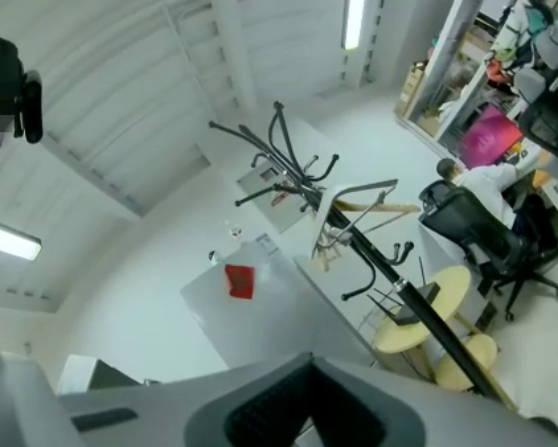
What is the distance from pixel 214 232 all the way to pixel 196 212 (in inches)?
11.70

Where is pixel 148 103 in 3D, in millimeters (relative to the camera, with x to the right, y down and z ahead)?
(-1062, -971, 1398)

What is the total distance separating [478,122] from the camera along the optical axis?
1.080 meters

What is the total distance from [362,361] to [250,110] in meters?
2.173

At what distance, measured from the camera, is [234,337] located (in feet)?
2.509

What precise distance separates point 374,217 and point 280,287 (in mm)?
895

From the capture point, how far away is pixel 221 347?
0.743m

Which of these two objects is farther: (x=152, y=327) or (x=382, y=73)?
(x=382, y=73)

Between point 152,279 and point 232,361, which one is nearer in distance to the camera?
point 232,361

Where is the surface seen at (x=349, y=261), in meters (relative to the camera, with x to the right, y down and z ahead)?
(0.464, 0.245, 1.238)

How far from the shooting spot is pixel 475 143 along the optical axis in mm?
1202

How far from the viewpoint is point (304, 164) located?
1584 mm

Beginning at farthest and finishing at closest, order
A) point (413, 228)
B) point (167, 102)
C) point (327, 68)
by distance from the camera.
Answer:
point (327, 68) > point (167, 102) > point (413, 228)

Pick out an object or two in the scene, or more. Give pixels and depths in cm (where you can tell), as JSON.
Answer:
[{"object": "hanger", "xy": [351, 210]}, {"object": "rack", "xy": [405, 283], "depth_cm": 43.0}]

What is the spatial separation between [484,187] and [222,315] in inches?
67.36

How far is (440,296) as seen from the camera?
0.675 metres

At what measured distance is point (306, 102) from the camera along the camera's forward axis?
2.258m

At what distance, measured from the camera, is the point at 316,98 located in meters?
2.287
